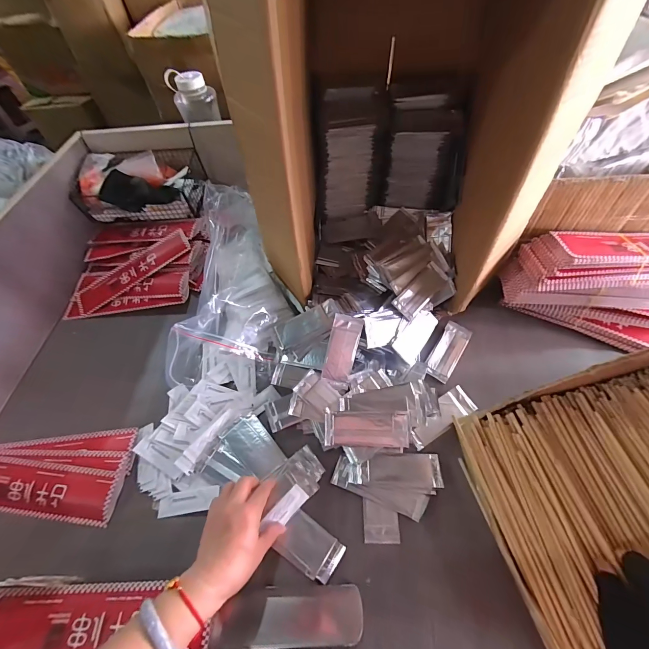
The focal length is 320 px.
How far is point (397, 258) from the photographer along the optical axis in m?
0.611

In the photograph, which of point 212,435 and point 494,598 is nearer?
point 494,598

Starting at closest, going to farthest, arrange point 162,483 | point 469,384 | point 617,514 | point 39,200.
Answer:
1. point 617,514
2. point 162,483
3. point 469,384
4. point 39,200

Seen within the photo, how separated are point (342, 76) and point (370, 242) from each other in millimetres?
333

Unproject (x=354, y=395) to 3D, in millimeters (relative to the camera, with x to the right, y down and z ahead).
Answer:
(48, 116, 530)

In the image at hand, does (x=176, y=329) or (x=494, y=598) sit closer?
(x=494, y=598)

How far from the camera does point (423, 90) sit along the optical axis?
2.381ft

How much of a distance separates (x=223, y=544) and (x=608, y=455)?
1.589 ft

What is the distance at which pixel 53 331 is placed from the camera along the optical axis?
2.283ft

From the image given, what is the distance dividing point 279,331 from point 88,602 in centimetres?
42.7

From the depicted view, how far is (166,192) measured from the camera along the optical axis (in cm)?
78.9

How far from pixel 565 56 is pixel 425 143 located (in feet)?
1.037

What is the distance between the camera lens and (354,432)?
1.639 ft

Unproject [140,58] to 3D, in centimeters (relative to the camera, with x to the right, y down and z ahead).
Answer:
(-58.4, -84.4, 103.0)

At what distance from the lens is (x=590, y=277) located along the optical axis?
53.9 centimetres

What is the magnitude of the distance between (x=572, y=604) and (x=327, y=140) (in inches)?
29.31

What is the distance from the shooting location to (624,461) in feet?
1.334

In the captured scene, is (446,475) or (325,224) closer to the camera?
(446,475)

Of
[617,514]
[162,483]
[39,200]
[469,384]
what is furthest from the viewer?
[39,200]

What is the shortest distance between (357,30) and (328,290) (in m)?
0.500

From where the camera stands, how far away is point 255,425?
525 millimetres

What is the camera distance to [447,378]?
0.563 meters

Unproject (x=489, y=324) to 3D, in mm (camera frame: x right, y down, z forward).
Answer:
(312, 0, 614)
